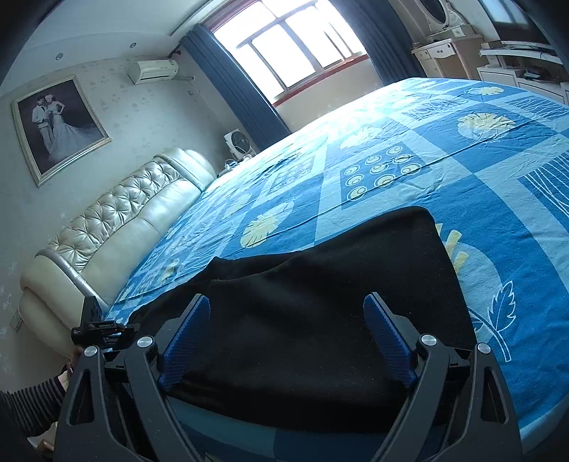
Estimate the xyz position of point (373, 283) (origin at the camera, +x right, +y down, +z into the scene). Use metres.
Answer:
(0.058, 0.030, 0.136)

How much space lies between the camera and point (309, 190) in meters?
0.427

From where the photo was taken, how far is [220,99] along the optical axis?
2673 mm

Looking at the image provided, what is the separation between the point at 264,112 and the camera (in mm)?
2644

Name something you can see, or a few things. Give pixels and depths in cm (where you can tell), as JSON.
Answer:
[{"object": "padded cream headboard", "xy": [117, 227], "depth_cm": 106.1}, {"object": "pants", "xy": [320, 302], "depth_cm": 15.9}, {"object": "window", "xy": [292, 53]}]

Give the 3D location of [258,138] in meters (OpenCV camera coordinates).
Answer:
(-0.420, -1.444, 2.884)

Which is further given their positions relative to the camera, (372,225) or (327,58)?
(327,58)

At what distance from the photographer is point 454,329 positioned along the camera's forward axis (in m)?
0.088

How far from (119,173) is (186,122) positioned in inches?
50.04

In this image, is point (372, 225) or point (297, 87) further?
point (297, 87)

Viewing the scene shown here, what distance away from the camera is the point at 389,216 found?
0.530ft

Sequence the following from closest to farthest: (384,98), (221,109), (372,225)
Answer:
1. (372,225)
2. (384,98)
3. (221,109)

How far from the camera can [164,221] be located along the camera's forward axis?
4.396ft

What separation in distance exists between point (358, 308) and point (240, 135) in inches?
117.72

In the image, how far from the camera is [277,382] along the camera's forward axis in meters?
0.125

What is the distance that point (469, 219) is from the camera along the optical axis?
0.485 feet

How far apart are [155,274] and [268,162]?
0.715 metres

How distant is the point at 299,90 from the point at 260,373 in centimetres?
321.2
